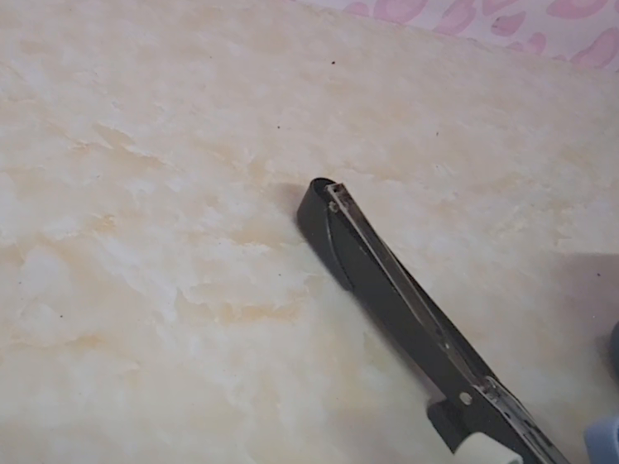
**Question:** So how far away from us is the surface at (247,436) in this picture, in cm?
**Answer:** Close to 25.4 cm.

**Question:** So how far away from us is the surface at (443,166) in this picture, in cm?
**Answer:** Close to 49.5 cm.

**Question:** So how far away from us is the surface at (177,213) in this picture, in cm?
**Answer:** Close to 32.4 cm.

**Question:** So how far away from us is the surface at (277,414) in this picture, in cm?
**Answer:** Close to 27.0 cm.

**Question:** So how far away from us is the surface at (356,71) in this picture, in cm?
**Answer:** Close to 53.8 cm.

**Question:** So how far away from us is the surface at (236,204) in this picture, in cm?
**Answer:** Close to 35.2 cm.

